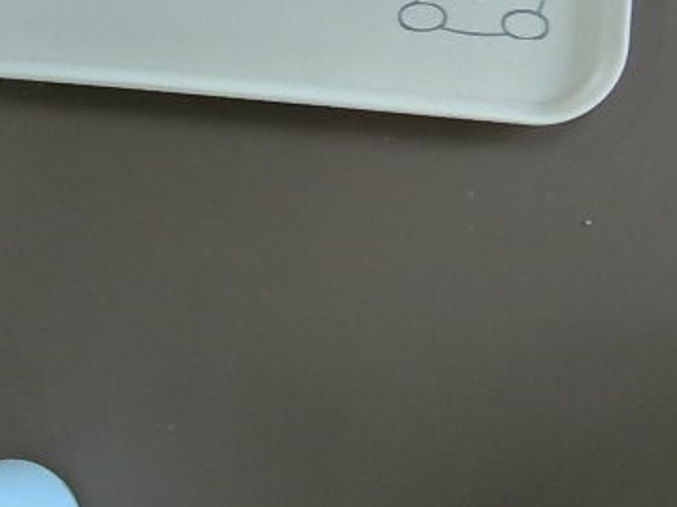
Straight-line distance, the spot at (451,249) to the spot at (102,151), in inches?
5.8 inches

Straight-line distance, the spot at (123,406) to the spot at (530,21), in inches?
8.8 inches

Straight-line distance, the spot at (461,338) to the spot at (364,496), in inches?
2.8 inches

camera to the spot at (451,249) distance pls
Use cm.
34.6 centimeters

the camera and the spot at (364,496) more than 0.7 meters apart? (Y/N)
N

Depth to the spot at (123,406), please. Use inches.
14.1 inches

